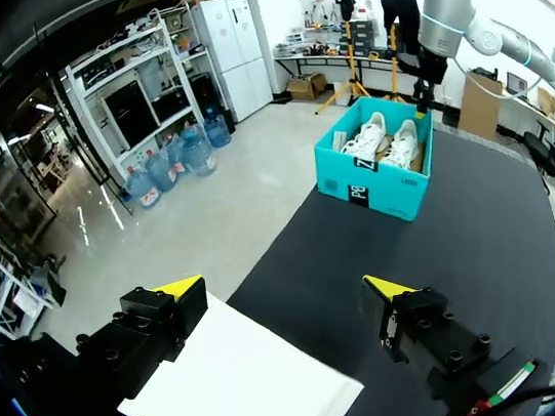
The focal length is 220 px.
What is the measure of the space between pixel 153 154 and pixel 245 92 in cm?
161.1

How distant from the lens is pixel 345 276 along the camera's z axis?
0.441 metres

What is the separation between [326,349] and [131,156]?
2.825m

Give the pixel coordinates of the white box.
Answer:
(255, 387)

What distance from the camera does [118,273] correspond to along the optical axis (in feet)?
5.045

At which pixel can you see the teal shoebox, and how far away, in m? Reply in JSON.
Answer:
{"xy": [373, 186], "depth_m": 0.485}

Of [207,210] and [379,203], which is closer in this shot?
[379,203]

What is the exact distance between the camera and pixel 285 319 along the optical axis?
1.325 ft

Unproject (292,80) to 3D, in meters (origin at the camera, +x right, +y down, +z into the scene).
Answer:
(0.238, -2.062, 3.068)

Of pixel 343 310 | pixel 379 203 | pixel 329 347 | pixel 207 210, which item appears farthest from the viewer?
pixel 207 210

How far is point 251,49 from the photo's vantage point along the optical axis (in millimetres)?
2507

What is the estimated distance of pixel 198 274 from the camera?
1415 mm

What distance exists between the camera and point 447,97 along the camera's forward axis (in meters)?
2.068

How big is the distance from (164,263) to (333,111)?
8.752ft

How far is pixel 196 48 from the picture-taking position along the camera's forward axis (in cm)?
199.4

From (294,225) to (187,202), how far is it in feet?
5.473

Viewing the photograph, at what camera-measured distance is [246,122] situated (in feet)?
9.545

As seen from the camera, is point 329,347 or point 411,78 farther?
point 411,78

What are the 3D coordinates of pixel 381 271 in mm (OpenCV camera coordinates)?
(227, 142, 426)
